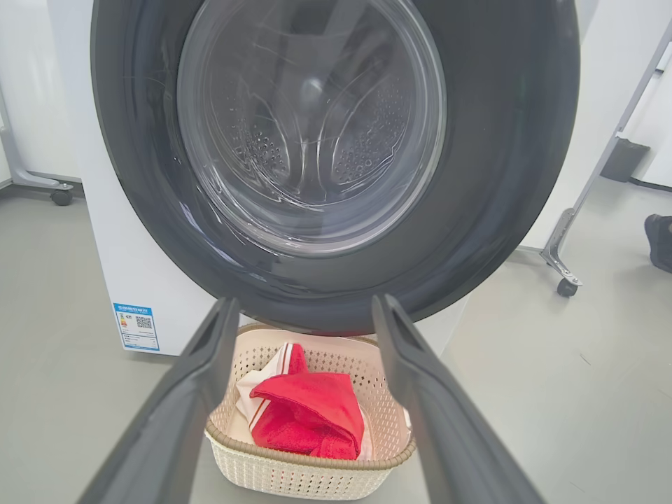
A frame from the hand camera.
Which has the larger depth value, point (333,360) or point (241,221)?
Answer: Point (333,360).
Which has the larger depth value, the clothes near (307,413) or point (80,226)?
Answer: Point (80,226).
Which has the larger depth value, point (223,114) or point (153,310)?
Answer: Point (153,310).
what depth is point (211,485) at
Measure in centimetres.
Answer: 42.3 cm.
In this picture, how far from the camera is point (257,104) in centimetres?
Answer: 42.5 cm.
